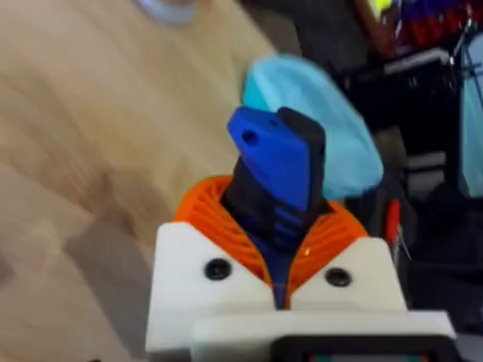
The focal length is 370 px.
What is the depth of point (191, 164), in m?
0.341
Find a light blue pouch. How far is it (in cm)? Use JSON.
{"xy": [286, 81], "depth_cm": 39.9}
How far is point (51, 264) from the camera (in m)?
0.233
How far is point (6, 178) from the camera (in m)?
0.222
